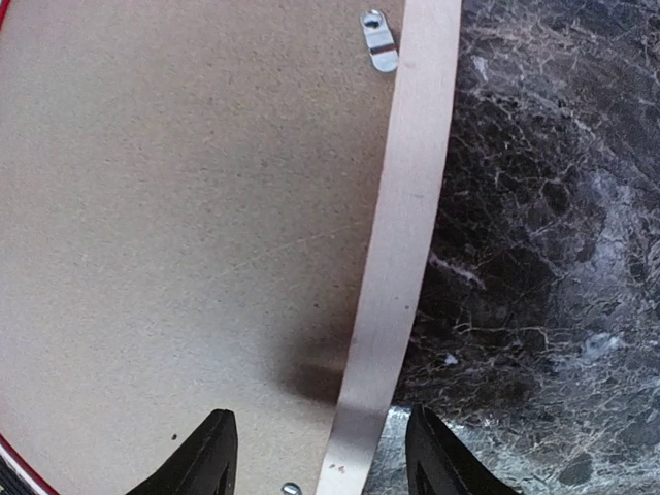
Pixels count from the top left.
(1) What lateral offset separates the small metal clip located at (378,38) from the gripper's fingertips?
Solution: Right 1.7 cm.
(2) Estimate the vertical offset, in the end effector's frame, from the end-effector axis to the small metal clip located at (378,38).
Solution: Up 10.4 cm.
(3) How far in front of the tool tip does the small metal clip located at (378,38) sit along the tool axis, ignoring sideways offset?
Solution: 4.9 cm.
